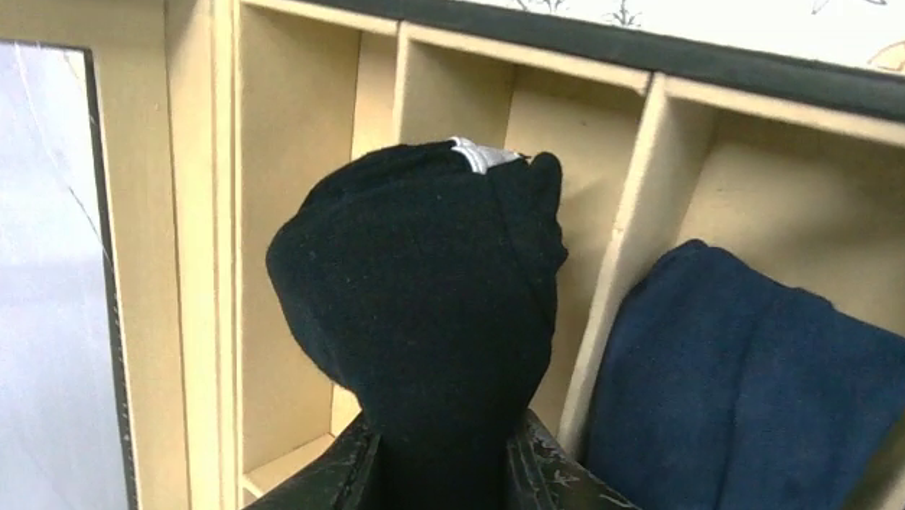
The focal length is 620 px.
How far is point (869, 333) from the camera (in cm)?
9.3
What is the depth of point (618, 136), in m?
0.152
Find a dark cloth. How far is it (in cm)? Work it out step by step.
Pixel: (752, 390)
Edges: (608, 347), (863, 467)
Span in the image = sqrt((863 - 608)**2 + (467 - 347)**2) = 282 px
Actual span ~ 4.7 cm
Distance = focal length * actual span / span in the image = 620 * 4.7 / 282 = 10.3 cm
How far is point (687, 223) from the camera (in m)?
0.147
